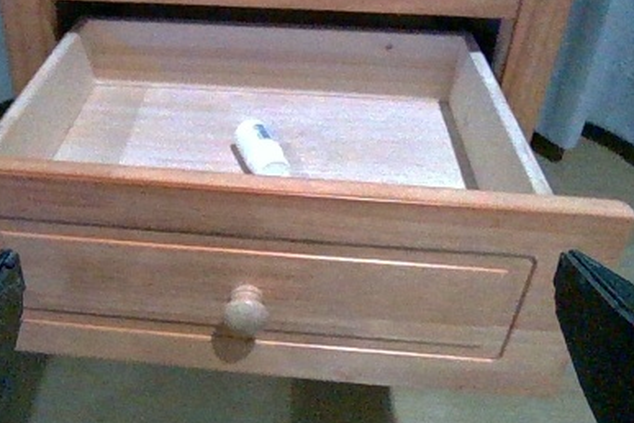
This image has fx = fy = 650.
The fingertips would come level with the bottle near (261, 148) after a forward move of 304 millimetres.
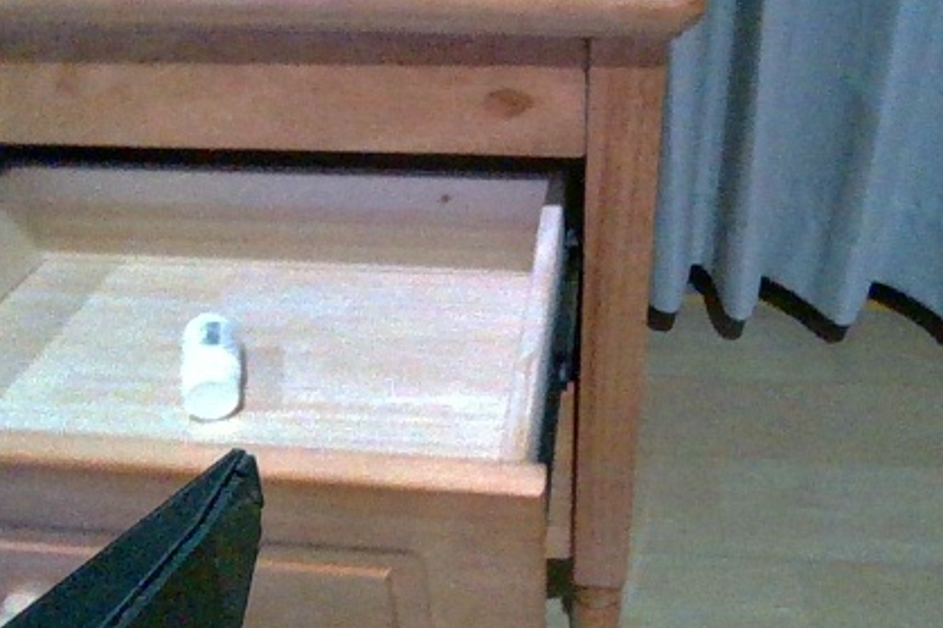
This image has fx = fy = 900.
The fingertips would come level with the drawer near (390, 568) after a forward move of 139 millimetres.
